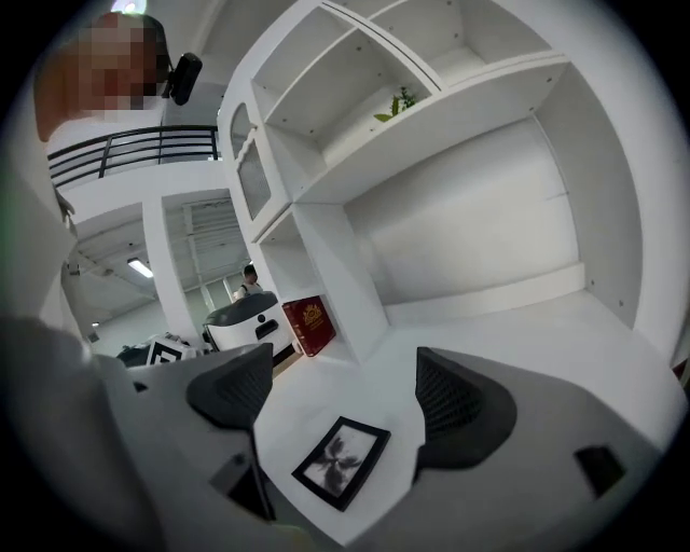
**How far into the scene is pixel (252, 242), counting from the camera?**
570 mm

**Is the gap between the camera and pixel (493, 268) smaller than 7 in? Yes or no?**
no

